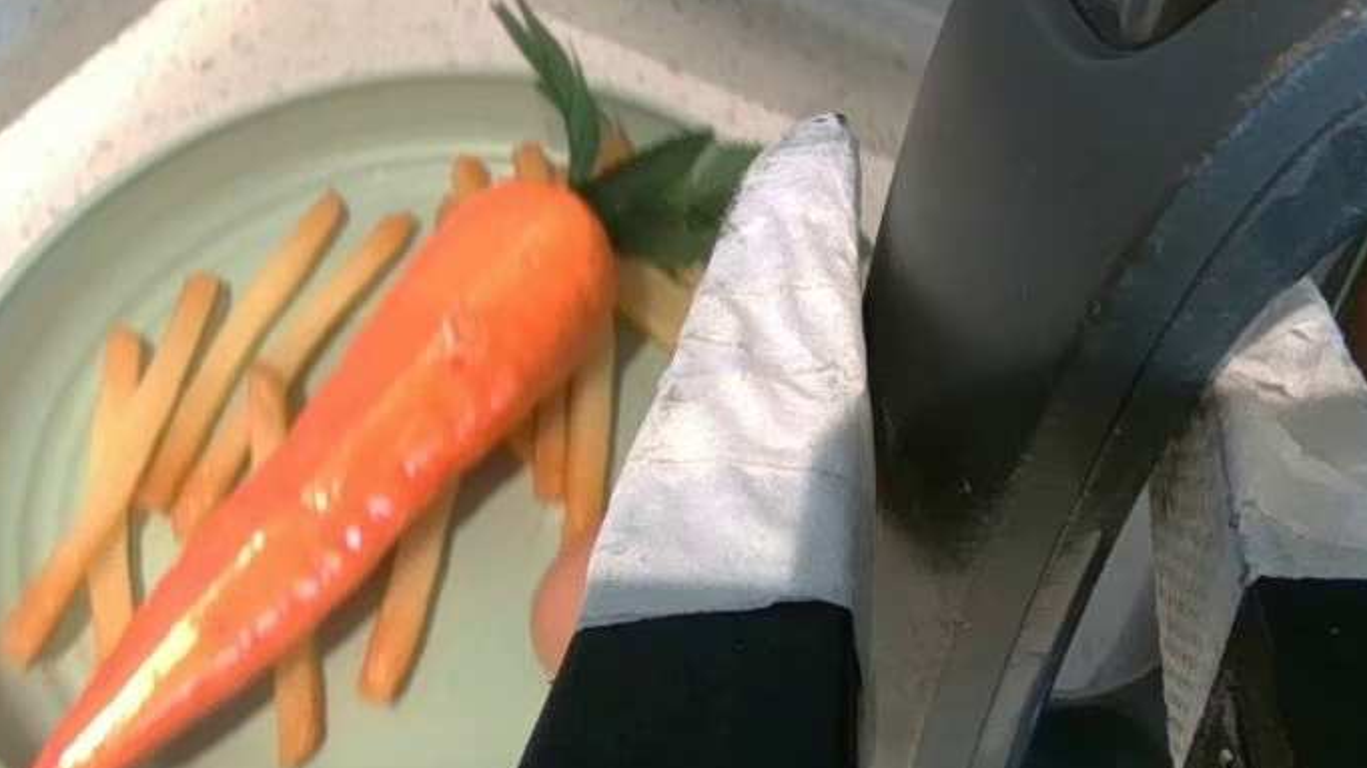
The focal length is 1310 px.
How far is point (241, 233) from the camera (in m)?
0.319
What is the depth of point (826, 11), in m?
0.355
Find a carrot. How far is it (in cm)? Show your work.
Position in the image: (105, 504)
Opposite edges: (14, 665), (218, 281)
Size in pixels = √((218 − 14)² + (665 − 281)²) = 435 px
True size ≈ 9.3 cm
Distance = focal length × true size ÷ size in pixels = 1310 × 9.3 ÷ 435 = 28.0 cm
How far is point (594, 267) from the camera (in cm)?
28.1
